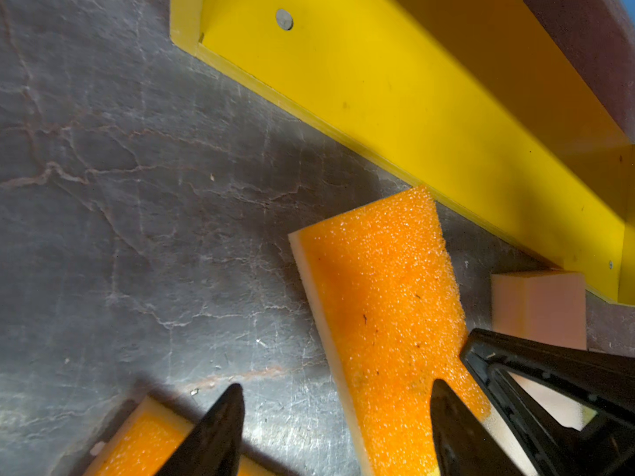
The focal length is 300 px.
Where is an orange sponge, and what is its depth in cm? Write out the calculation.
Location: (374, 295)
Opposite edges: (357, 208), (434, 449)
Size in the image = √((434 - 357)² + (449 - 208)²) = 253 px
True size ≈ 10.5 cm
Distance = focal length · true size / size in the image = 300 · 10.5 / 253 = 12.5 cm
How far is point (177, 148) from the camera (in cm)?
14.1
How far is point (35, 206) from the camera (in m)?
0.116
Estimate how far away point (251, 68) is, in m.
0.148
